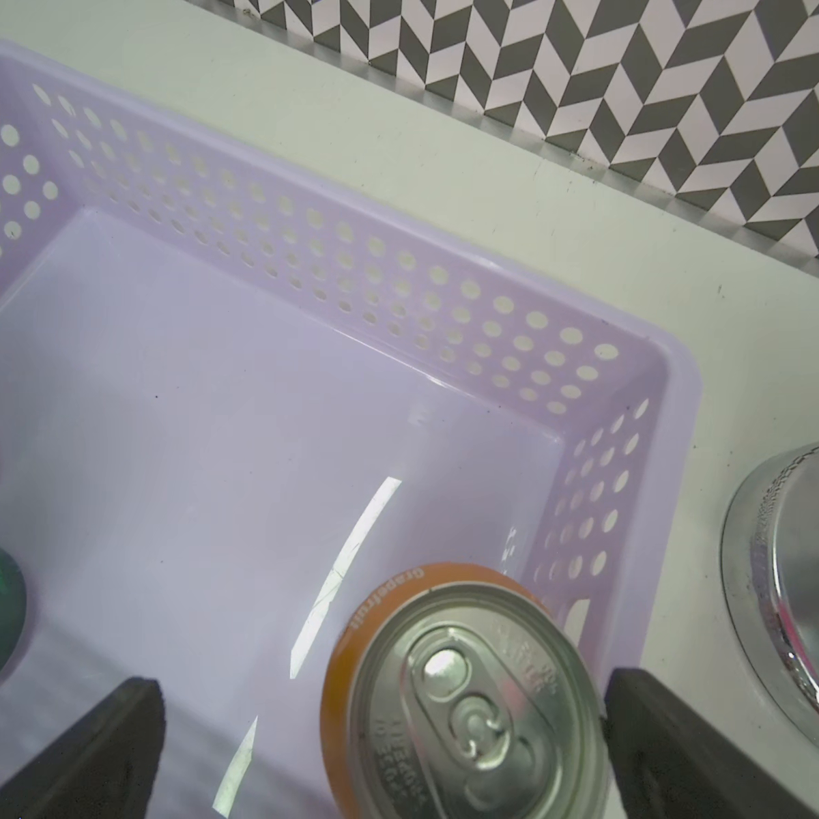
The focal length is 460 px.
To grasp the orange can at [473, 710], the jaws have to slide right.
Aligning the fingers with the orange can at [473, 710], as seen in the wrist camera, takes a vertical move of 0.3 centimeters down.
